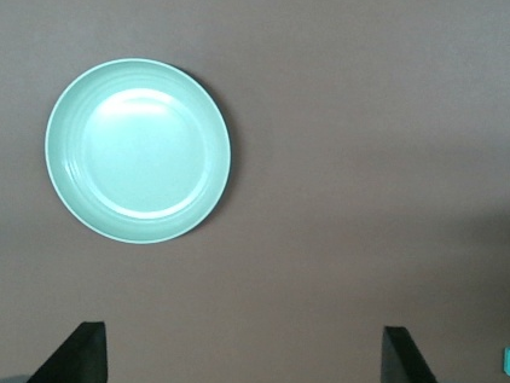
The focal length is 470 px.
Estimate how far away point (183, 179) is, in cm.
52.0
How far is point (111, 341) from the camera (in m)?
0.560
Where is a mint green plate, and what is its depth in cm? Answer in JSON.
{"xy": [138, 145], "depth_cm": 51.7}
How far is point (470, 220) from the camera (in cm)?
53.3
